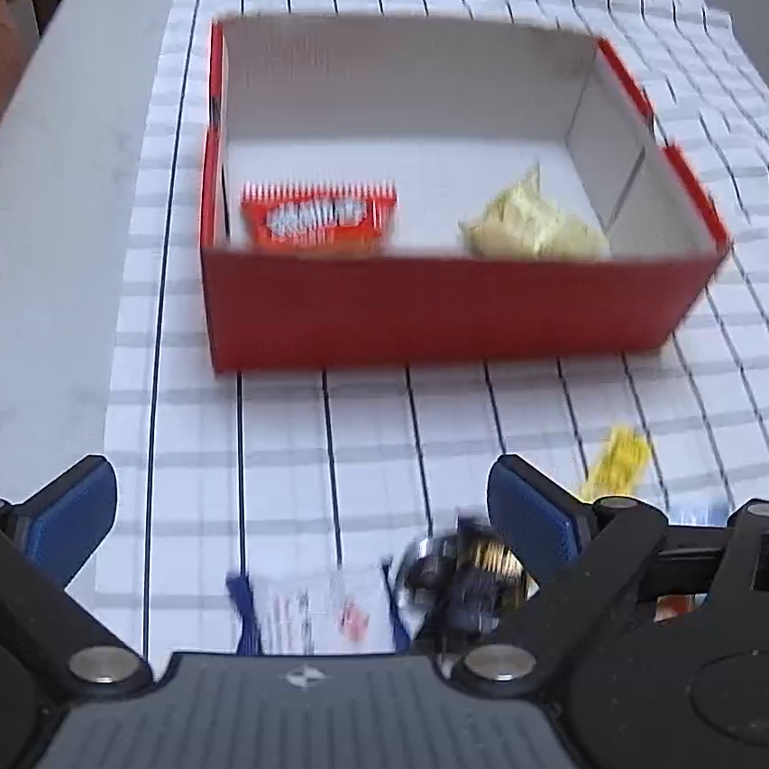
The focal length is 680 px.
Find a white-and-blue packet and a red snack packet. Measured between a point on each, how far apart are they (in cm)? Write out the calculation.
White-and-blue packet: at (300, 610), depth ≈ 28.8 cm
Red snack packet: at (319, 217), depth ≈ 41.3 cm
Difference across the image ≈ 19.4 cm
Depth difference = 41.3 - 28.8 = 12.5 cm
Distance = √(difference across the image² + depth difference²) = √(19.4² + 12.5²) = 23.1 cm
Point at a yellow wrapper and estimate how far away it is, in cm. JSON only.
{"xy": [617, 456], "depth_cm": 33.8}
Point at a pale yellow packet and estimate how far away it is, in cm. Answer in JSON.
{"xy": [532, 236], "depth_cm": 40.2}
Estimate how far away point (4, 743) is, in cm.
4.5
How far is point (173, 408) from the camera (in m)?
0.367
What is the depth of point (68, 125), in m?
0.517
